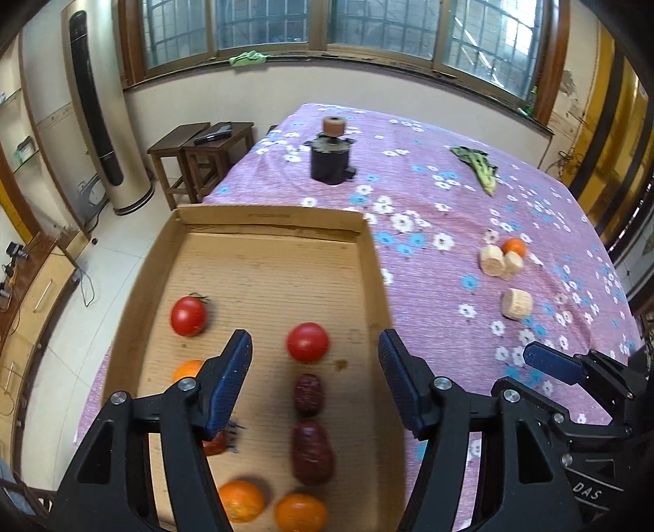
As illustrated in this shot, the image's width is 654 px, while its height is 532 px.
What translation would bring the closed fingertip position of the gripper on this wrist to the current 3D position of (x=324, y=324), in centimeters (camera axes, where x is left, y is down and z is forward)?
(-0.9, 1.2, 7.9)

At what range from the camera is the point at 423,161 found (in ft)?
1.37

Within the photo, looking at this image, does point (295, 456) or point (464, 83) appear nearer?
point (295, 456)

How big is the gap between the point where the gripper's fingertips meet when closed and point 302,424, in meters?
0.07

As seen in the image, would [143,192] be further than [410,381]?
Yes

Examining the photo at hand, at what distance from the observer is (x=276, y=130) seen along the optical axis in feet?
1.51

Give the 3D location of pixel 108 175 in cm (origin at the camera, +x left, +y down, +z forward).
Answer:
(139.4, -62.8, 119.1)

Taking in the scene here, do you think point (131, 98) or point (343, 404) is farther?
point (131, 98)

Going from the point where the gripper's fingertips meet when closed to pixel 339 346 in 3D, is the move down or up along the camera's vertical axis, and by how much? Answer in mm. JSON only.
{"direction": "down", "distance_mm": 28}

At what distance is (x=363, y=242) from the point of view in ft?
0.82

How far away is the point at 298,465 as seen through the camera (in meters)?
0.12

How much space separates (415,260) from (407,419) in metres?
0.22

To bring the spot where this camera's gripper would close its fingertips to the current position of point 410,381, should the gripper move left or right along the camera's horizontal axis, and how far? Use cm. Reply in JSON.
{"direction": "right", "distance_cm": 3.4}

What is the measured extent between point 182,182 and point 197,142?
1.593ft

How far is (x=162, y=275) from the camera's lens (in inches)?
8.26

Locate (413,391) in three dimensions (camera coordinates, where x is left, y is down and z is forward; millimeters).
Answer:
(-33, 41, 73)

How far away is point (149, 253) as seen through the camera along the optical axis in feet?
0.63

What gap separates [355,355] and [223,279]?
136 mm

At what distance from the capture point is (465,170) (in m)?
0.42

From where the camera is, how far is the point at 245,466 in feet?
0.43

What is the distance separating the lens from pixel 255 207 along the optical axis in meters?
0.24

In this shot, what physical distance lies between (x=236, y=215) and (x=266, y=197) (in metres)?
0.08

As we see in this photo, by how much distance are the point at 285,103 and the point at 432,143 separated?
38.78 inches

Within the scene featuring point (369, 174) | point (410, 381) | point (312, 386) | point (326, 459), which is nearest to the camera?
point (410, 381)

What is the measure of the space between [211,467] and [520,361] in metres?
0.30

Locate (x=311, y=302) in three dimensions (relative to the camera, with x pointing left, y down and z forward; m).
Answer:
(0.003, 0.030, 0.221)

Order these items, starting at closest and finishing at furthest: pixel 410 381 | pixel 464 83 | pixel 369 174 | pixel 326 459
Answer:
pixel 410 381 → pixel 326 459 → pixel 369 174 → pixel 464 83
